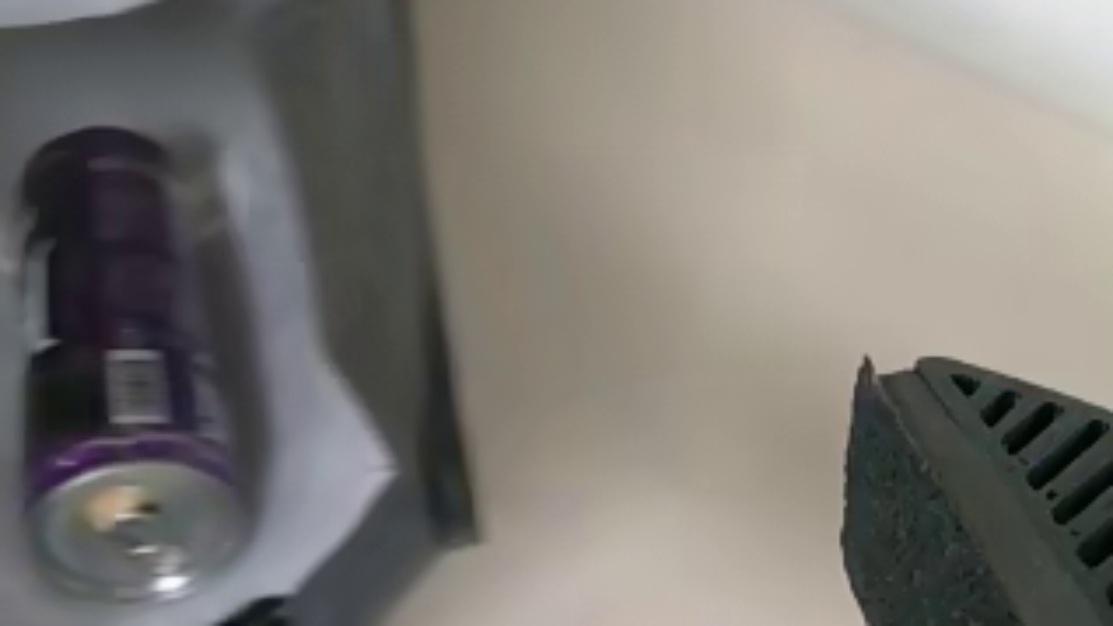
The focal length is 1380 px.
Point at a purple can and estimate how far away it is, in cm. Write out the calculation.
Location: (127, 442)
Endpoints: (24, 386), (206, 346)
Apparent span = √((206 - 24)² + (386 - 346)²) = 186 px
Physical span ≈ 4.9 cm
Depth = focal length × physical span / apparent span = 1380 × 4.9 / 186 = 36.4 cm
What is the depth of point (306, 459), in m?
0.385
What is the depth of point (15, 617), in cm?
35.1
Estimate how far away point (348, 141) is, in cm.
25.7
